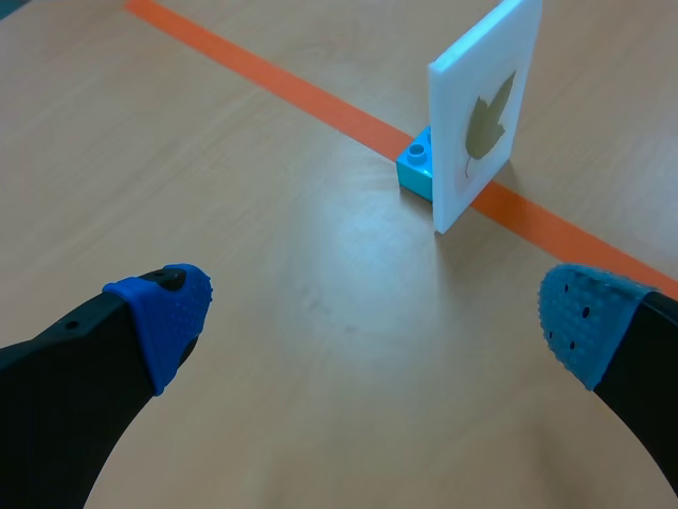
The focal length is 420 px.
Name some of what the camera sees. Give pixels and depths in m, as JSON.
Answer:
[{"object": "blue brick", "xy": [418, 170], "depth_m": 0.204}]

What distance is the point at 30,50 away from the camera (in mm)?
347

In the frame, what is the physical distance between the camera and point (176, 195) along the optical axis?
0.249m

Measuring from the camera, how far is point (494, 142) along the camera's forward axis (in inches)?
7.38

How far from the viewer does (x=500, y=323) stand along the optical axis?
0.184m

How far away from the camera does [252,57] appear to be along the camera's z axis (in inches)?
11.46

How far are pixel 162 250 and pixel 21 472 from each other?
185 mm

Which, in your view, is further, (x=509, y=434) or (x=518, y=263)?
(x=518, y=263)

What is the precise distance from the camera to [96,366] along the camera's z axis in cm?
7.6

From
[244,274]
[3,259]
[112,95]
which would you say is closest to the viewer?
[244,274]

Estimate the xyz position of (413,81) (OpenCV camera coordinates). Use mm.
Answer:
(44, -112, 256)

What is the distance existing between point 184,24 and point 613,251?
13.20 inches

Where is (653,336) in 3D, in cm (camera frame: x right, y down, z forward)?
(5.8, 1.4, 7.7)

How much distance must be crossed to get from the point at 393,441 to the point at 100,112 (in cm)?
29.4

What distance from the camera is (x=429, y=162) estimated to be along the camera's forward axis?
0.673ft

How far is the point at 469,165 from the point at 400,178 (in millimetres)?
46

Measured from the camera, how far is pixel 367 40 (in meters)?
0.279

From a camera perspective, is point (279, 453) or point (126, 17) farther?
point (126, 17)
